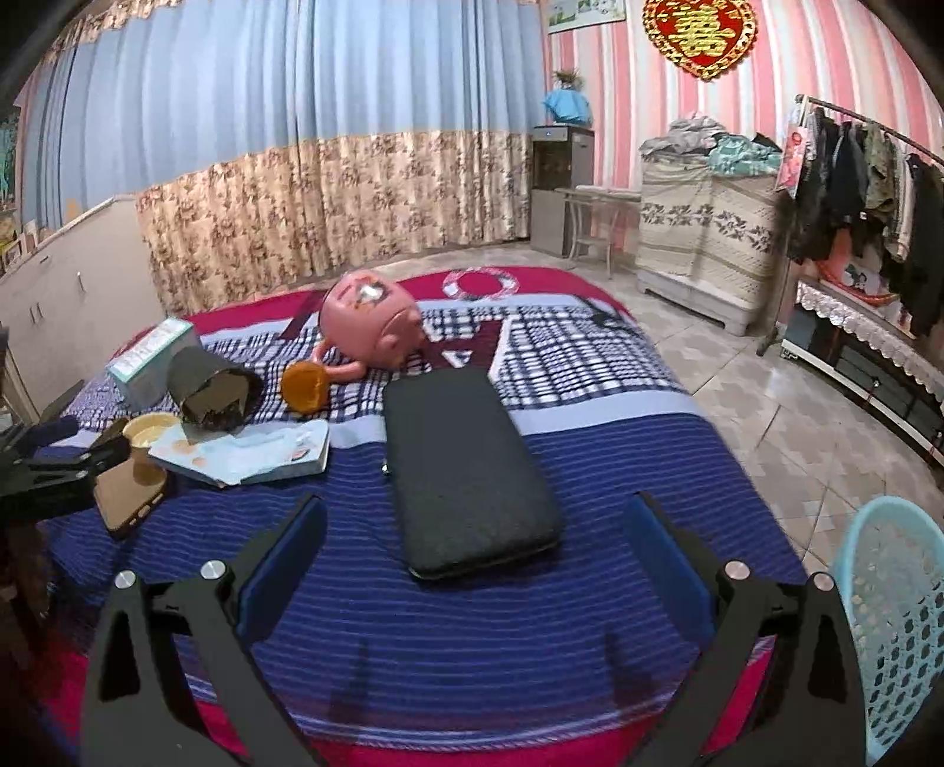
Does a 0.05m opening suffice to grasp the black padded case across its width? no
